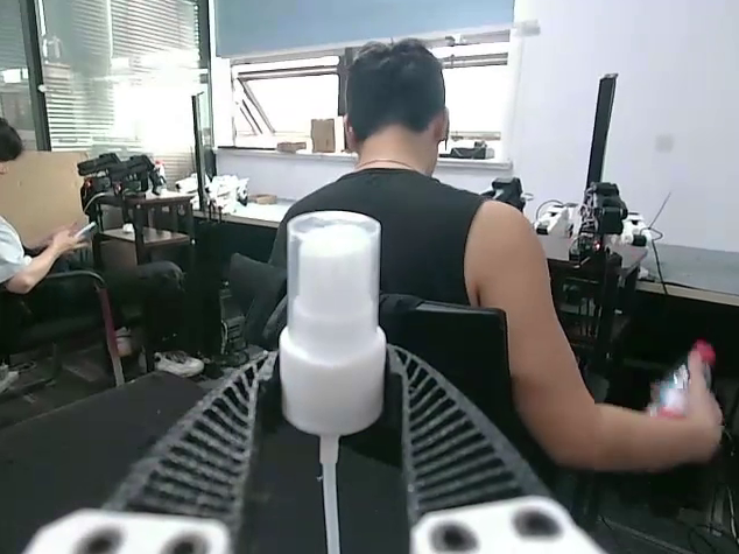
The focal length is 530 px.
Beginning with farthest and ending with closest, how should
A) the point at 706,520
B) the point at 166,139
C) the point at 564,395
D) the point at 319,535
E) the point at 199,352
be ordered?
the point at 166,139 > the point at 199,352 > the point at 706,520 > the point at 564,395 > the point at 319,535

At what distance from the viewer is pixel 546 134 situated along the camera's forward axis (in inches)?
80.04

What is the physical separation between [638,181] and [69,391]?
2276 millimetres

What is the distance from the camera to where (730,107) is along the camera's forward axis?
164.9 cm

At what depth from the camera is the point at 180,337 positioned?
2.209 metres

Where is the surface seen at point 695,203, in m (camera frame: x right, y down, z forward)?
(1.074, -0.242, 1.757)

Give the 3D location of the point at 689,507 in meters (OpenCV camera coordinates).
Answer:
(0.866, 0.625, 1.446)

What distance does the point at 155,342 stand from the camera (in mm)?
2150

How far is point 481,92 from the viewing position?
2.183 meters

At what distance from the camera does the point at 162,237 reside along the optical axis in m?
2.153

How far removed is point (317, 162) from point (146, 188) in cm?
91.9

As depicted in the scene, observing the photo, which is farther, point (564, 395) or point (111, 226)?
point (111, 226)

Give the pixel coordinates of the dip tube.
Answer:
[329,486]

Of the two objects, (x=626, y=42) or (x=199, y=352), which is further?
(x=199, y=352)

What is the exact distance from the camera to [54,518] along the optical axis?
0.472 meters

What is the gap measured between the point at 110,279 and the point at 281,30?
1.571 metres

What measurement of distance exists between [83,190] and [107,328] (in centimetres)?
57.1

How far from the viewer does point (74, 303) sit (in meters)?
1.838
